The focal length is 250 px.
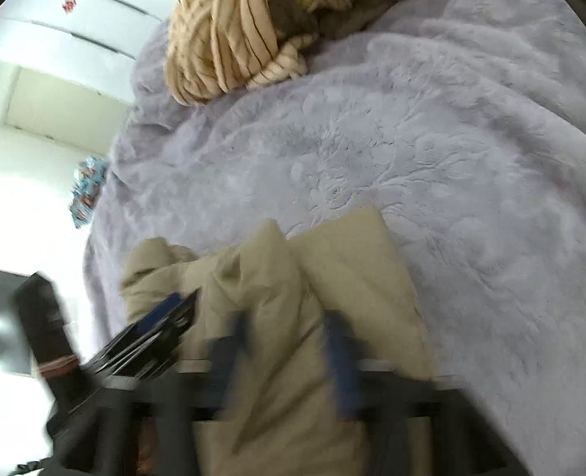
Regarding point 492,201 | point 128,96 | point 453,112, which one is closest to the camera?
point 492,201

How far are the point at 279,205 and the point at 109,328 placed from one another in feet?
2.074

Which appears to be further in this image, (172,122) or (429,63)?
(172,122)

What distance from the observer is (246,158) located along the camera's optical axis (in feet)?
1.102

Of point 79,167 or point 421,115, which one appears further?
point 79,167

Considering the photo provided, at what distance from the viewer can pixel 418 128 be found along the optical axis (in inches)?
7.91

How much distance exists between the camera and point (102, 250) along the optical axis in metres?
0.675

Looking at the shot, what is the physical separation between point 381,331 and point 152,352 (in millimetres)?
137

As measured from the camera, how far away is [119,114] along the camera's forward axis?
2020 millimetres

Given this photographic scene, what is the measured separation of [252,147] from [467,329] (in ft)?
1.068

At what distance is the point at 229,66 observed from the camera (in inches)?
12.61

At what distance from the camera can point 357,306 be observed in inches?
5.55

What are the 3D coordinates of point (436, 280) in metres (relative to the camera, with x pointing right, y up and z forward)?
(0.109, -0.031, 0.169)

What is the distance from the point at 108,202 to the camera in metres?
0.648

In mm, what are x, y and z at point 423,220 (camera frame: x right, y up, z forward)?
(105, 15, 185)

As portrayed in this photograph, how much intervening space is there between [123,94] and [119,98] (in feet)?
0.154

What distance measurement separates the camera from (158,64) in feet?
1.644
